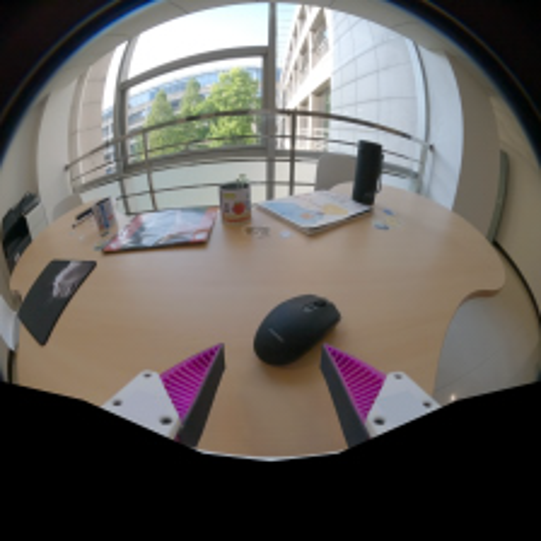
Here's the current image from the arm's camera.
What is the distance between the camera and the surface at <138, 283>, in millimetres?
Maybe 305 mm.
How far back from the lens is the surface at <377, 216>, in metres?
Depth: 0.545 m.
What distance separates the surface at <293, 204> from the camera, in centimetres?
It's roughly 55.1 cm from the lens.
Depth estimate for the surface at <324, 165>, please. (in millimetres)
It's roughly 1223 mm from the lens.
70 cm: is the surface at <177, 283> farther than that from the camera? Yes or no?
no
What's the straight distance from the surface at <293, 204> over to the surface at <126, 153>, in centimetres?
My estimate is 206.5 cm.
